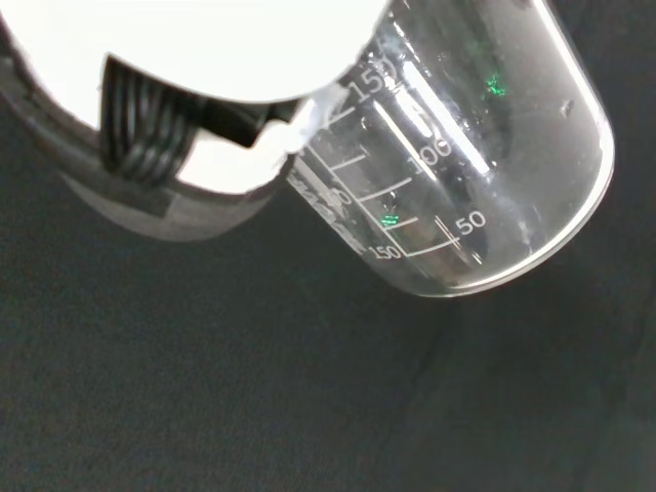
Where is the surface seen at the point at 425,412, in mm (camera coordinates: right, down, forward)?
(56, 99, 374)

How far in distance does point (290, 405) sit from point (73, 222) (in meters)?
0.140

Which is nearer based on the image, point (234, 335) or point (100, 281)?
point (100, 281)

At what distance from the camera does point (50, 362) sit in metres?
0.250

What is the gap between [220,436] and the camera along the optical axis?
0.979ft

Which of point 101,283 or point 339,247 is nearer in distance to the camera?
point 101,283

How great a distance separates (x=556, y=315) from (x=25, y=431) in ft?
1.085

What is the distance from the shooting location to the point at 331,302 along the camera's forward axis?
0.323 meters

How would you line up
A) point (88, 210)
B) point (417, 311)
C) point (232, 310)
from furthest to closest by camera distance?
point (417, 311) > point (232, 310) > point (88, 210)

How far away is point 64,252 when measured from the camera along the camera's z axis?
0.807 ft

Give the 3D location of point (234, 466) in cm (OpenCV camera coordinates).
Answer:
(-4.7, 10.7, 30.5)

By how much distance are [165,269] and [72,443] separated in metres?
0.080

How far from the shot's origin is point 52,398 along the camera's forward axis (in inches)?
9.94

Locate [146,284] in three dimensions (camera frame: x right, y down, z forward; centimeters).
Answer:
(-7.8, 1.6, 26.6)

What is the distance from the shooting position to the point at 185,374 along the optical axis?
0.928 ft

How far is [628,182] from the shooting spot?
45.5cm

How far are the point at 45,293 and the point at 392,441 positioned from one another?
0.209 m

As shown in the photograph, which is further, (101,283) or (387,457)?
(387,457)

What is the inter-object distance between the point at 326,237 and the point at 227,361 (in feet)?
0.254

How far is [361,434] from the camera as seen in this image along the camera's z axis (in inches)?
13.70

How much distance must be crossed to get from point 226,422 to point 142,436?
0.039 metres

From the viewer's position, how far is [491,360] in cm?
40.0

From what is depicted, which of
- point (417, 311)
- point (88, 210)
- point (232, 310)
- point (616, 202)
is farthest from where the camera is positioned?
point (616, 202)
